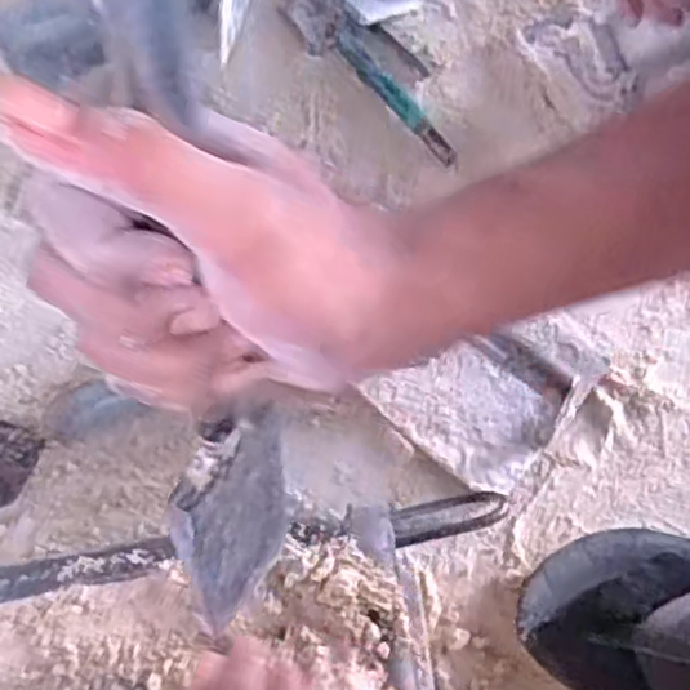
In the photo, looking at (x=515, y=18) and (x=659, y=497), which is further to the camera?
(x=515, y=18)

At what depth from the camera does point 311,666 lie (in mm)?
417

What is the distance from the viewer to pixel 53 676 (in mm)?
428

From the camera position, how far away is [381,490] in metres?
0.591

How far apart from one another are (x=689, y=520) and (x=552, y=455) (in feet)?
0.325

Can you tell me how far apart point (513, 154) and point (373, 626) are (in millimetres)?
430

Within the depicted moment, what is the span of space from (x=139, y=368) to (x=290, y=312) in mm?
53

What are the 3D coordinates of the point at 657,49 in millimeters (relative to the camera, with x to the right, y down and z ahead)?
(234, -222, 655)

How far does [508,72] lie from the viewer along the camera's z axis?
2.500ft

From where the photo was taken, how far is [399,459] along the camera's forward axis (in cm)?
59.3

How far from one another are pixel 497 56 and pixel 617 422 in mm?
351

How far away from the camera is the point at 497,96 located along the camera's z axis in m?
0.754

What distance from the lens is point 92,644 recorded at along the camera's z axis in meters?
0.433

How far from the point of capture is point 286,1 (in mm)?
795

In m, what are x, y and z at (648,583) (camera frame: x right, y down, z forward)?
(0.180, 0.142, 0.521)

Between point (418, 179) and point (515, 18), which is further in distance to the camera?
point (515, 18)

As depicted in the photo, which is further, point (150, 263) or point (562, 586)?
point (562, 586)

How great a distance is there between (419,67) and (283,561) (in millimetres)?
482

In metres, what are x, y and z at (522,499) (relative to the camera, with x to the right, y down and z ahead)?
(0.118, 0.102, 0.585)

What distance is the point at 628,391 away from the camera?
2.034 ft

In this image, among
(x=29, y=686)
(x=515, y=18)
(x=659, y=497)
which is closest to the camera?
(x=29, y=686)

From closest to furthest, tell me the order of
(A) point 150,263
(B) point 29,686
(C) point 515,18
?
(A) point 150,263
(B) point 29,686
(C) point 515,18

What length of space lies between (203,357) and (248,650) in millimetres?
161
